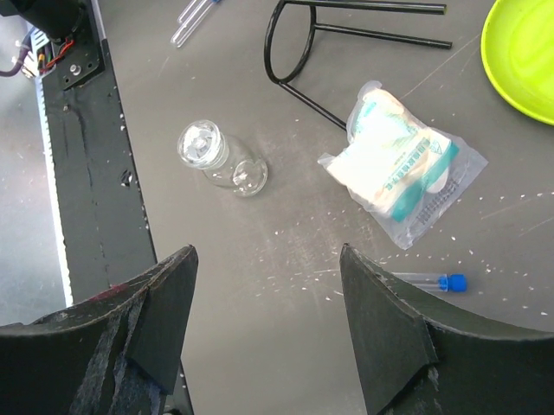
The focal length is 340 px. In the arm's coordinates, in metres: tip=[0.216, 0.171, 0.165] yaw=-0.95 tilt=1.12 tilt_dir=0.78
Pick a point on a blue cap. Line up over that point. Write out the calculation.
Blue cap: at (454, 283)
Where the gripper would land: (327, 271)
Gap right in the image: about 0.098 m
Gap up in the image: about -0.011 m
Image right, in the arm's axes = (cos(yaw), sin(yaw)) = (cos(-0.95), sin(-0.95)) = (0.582, -0.813)
Image up, in the arm's axes = (-sin(yaw), cos(yaw)) = (0.813, 0.582)
Move = gap right * image right + gap up * image up = 0.098 * (0.582, -0.813) + (-0.011) * (0.813, 0.582) = (0.048, -0.086) m
New position = tip + move = (0.216, 0.171) + (0.048, -0.086) = (0.264, 0.085) m
Distance to move = sqrt(0.048^2 + (-0.086)^2) = 0.098 m
Already lined up (within 0.02 m)? 0.098 >= 0.02, so no
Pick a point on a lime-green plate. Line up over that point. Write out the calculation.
Lime-green plate: at (518, 32)
Where the gripper would land: (327, 271)
Gap right in the image: about 0.164 m
Gap up in the image: about 0.189 m
Image right, in the arm's axes = (cos(yaw), sin(yaw)) = (cos(-0.95), sin(-0.95)) = (0.582, -0.813)
Image up, in the arm's axes = (-sin(yaw), cos(yaw)) = (0.813, 0.582)
Move = gap right * image right + gap up * image up = 0.164 * (0.582, -0.813) + 0.189 * (0.813, 0.582) = (0.249, -0.023) m
New position = tip + move = (0.216, 0.171) + (0.249, -0.023) = (0.465, 0.148) m
Distance to move = sqrt(0.249^2 + (-0.023)^2) = 0.250 m
Already lined up (within 0.02 m)? 0.250 >= 0.02, so no
